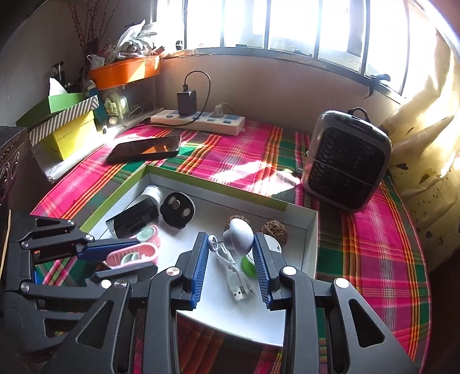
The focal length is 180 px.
(1) Hey, how wide's the grey dome-shaped trinket? [inches] Number only.
Solution: 0.7
(2) Seen from the camera, which is farther off, the grey dome-shaped trinket or the clip?
Solution: clip
